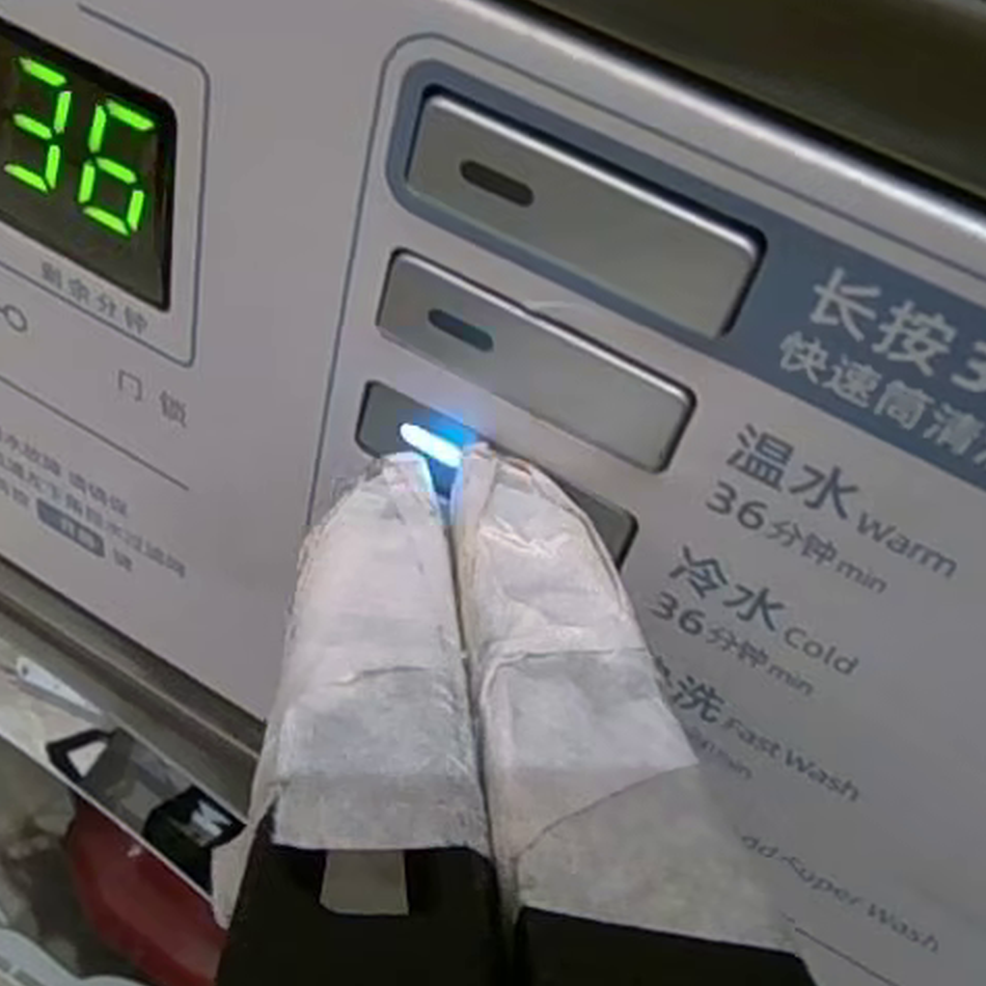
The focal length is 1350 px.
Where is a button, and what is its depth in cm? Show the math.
Position in the image: (501, 175)
Endpoints: (413, 142), (742, 290)
Apparent size = √((742 − 413)² + (290 − 142)²) = 361 px
Physical size ≈ 2.9 cm
Distance from the camera = focal length × physical size ÷ apparent size = 1350 × 2.9 ÷ 361 = 10.8 cm
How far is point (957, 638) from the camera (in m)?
0.110
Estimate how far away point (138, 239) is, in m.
0.131
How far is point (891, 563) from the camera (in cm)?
10.9
